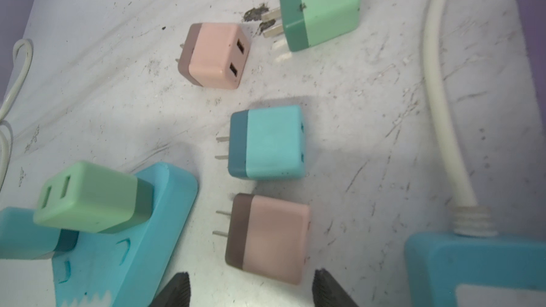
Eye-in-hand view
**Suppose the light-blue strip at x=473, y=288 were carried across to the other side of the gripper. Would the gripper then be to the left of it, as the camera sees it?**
no

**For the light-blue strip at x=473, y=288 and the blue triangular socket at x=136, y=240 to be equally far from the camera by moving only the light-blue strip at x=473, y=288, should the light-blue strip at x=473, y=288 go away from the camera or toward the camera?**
away from the camera

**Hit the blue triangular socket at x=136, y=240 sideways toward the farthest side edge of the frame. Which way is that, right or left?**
right

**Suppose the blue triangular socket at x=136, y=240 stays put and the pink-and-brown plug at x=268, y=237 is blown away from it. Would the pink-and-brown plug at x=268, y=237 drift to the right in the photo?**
yes

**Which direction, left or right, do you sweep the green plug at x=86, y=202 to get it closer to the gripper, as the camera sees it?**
right

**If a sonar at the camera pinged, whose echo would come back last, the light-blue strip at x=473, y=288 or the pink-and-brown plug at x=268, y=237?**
the pink-and-brown plug

